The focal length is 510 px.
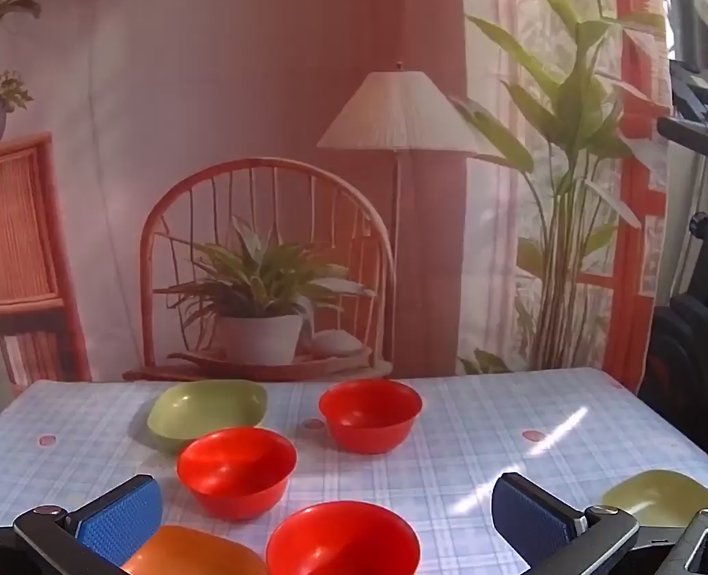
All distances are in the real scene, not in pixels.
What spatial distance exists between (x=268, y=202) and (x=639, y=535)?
0.747 m

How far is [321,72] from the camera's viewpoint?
28.48 inches

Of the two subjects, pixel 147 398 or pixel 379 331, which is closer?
pixel 147 398

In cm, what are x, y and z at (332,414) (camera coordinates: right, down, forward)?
(-2.6, 15.1, 59.3)

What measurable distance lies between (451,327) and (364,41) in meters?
0.490

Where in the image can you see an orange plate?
(207, 571)

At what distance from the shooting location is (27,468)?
0.500 m

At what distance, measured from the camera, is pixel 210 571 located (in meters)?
0.365

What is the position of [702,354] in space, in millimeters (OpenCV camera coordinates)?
(676, 104, 811)

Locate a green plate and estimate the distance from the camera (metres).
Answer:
(207, 410), 0.645 metres

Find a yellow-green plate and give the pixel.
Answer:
(665, 496)

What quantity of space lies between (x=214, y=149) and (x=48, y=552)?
750 millimetres

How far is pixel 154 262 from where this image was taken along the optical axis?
31.21 inches

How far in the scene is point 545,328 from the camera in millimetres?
866

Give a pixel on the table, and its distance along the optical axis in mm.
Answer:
(487, 428), 608 mm

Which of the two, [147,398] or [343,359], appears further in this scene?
[343,359]

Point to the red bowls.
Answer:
(344, 554)

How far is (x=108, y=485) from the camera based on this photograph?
48.6cm

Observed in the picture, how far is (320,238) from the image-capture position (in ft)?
2.630

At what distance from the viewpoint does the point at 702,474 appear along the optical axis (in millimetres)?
481

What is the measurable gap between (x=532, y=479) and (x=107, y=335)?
71.8 cm
